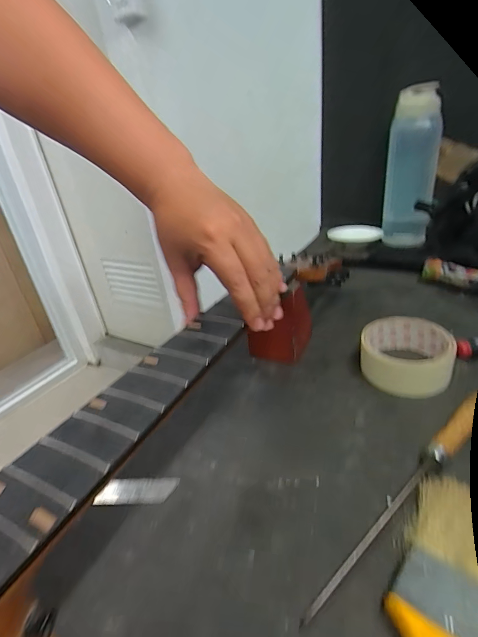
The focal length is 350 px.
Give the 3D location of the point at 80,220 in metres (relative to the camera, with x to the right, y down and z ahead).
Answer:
(-0.653, -0.405, 1.448)

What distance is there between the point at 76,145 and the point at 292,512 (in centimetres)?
34.5

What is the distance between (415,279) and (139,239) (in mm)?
1062

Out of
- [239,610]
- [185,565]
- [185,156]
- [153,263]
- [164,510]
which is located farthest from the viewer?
[153,263]

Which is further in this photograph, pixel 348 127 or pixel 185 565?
pixel 348 127

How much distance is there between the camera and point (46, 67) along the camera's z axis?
10.59 inches

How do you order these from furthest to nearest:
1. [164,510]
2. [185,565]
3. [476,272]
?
[476,272], [164,510], [185,565]

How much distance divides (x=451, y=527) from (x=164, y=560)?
187mm

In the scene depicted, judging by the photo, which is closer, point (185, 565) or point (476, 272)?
point (185, 565)

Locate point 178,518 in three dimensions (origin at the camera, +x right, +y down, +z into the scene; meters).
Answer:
(-0.046, 0.152, 0.266)

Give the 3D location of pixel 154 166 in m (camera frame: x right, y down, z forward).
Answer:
(-0.068, -0.123, 0.284)

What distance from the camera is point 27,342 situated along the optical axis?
2.017 meters

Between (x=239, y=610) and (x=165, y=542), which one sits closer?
(x=239, y=610)

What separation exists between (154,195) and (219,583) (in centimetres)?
29.0

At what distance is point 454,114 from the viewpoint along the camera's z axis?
0.614 metres

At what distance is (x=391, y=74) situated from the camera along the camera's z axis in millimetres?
639

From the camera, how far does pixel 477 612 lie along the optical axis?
0.180 metres

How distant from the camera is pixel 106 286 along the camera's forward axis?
5.125 feet

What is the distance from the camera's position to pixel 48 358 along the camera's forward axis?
2.066 meters

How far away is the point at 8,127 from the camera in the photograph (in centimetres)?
130.9

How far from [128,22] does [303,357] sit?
37.44 inches

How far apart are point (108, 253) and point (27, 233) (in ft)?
1.258

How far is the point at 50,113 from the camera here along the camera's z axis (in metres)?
0.287
